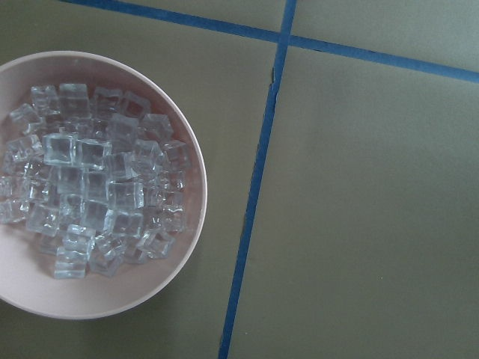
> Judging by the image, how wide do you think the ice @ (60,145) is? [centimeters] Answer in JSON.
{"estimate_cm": 2.5}
